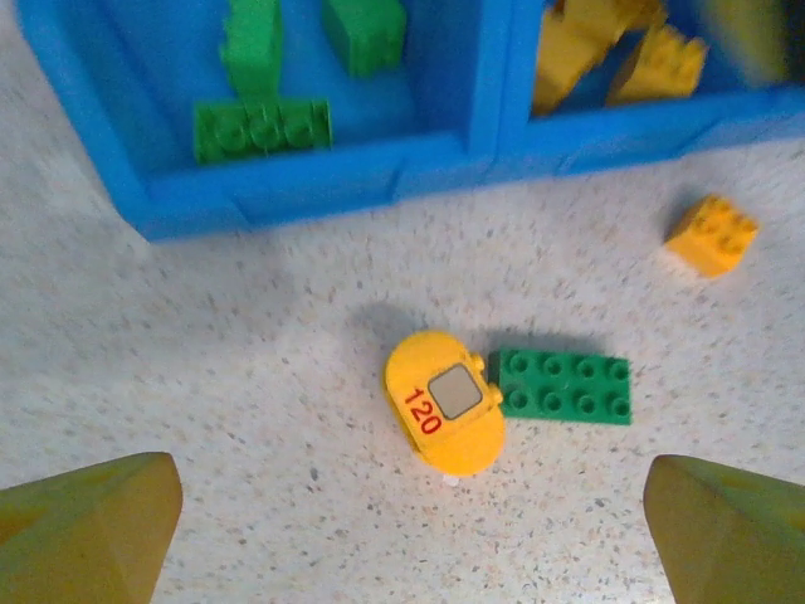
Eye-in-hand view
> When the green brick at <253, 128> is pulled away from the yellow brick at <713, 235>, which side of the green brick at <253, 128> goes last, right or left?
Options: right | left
right
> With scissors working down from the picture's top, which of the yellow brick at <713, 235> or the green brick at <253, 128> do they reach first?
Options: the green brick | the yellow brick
the green brick
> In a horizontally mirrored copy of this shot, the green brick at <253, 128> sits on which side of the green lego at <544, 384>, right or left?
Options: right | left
right
